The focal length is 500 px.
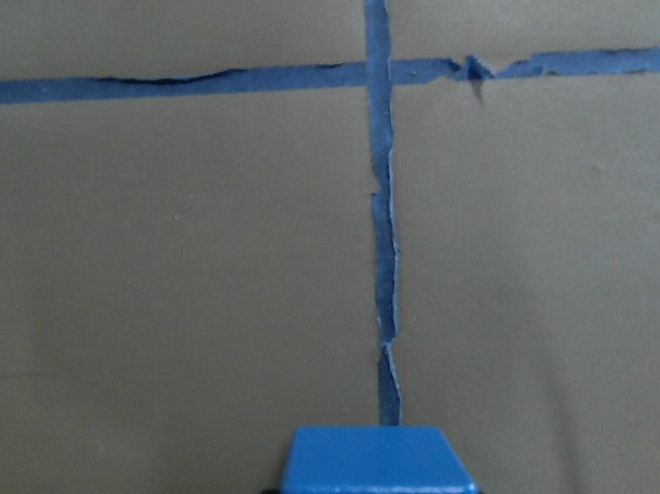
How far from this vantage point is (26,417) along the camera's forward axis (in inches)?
7.64

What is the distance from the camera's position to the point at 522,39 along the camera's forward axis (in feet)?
0.637

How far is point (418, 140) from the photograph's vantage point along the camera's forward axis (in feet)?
0.634

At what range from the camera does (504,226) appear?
0.189 m

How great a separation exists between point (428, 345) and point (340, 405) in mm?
40

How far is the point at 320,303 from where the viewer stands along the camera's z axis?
191 millimetres

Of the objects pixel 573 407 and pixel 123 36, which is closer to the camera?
pixel 573 407

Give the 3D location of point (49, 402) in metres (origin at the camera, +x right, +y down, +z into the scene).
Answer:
(-0.108, 0.060, 0.194)

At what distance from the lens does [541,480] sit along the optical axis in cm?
18.1

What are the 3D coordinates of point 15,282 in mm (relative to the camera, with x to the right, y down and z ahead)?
(-124, 14, 198)

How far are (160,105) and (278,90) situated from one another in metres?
0.047

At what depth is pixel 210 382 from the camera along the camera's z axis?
0.191 m

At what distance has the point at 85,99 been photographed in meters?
0.202

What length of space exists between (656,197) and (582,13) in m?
0.076

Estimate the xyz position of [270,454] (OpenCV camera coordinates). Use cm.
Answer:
(-2.2, 7.7, 18.8)

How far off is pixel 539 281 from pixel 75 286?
0.178 meters

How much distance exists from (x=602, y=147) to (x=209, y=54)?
15.6 cm

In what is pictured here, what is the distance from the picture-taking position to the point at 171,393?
19.2 centimetres

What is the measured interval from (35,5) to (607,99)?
0.232 m
